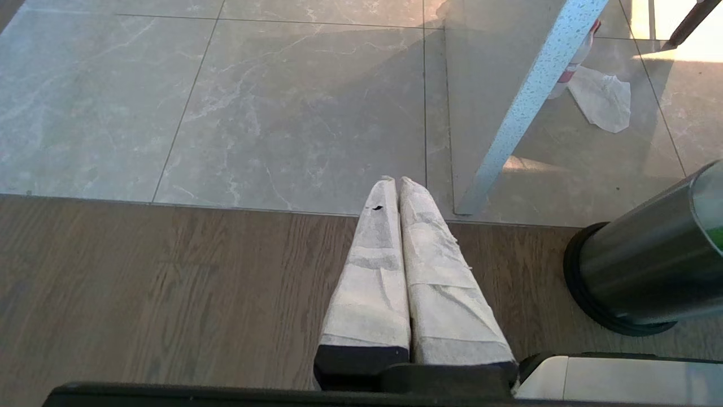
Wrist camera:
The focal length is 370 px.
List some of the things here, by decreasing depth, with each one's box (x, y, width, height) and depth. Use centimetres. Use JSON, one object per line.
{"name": "white tissue", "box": [568, 66, 63, 67], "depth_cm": 95.0}
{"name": "metal trash can", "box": [564, 161, 159, 175], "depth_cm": 54.4}

